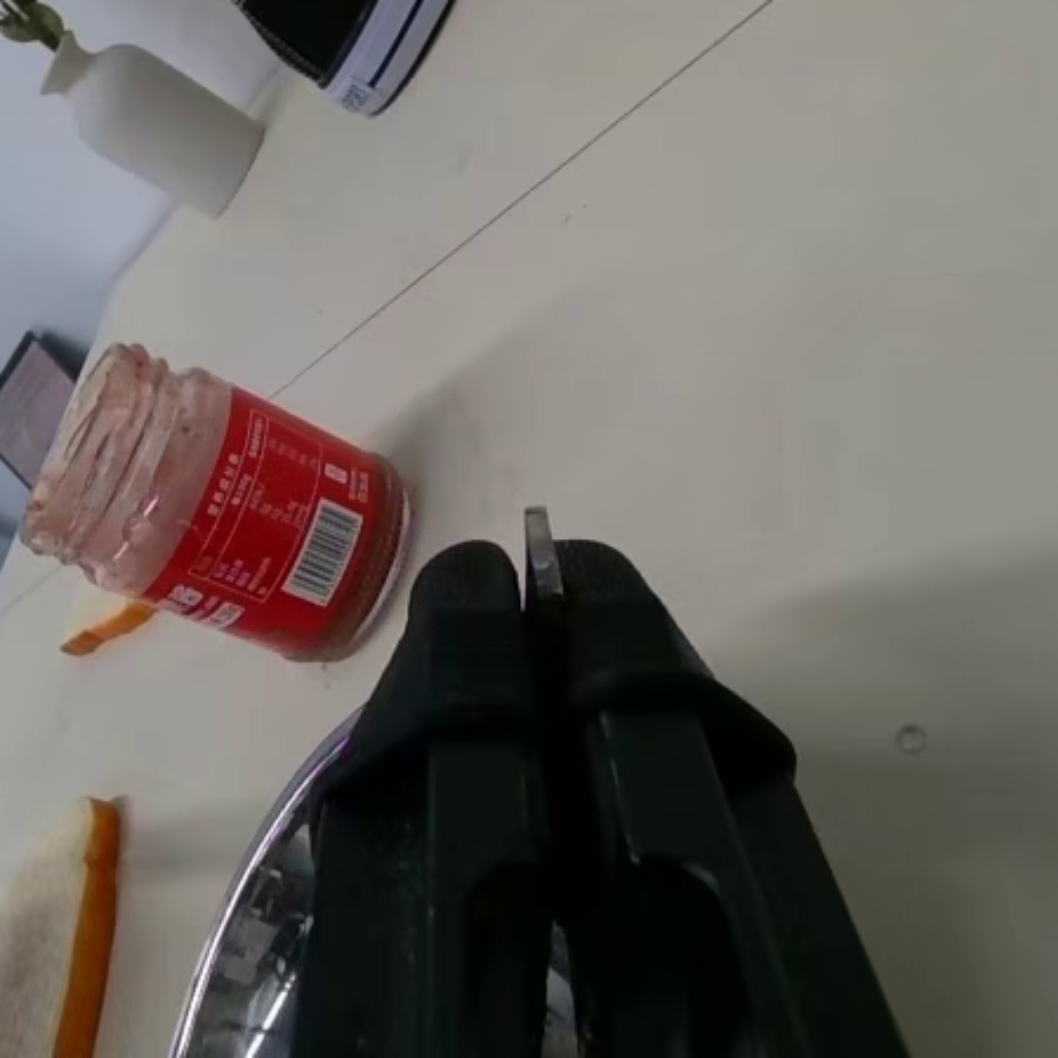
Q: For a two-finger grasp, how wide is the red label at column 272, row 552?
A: 4.1 cm
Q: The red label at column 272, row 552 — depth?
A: 21.4 cm
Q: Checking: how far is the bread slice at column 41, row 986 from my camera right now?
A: 29.5 cm
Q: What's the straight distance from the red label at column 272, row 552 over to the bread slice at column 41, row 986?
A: 18.7 cm
